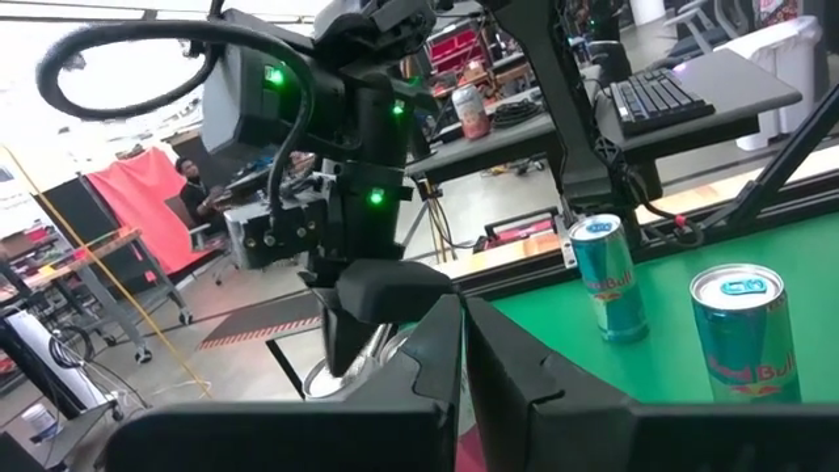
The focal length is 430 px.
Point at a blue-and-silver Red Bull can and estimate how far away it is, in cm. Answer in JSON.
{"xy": [598, 237], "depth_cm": 41.4}
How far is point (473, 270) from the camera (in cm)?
73.7
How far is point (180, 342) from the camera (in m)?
3.46
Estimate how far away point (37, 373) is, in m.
2.59
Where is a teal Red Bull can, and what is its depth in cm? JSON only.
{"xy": [741, 303], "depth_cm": 26.8}
